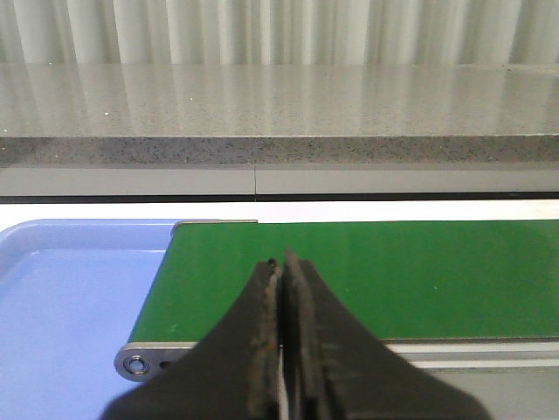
From where this photo was taken, how far away is the spot at (66, 153), in m? Tell me briefly. I'd say 0.556 metres.
Find a pale blue tray and give the pixel. (70, 297)
What's farther from the viewpoint: the spot at (292, 285) or the spot at (263, 181)? Tell me briefly. That would be the spot at (263, 181).
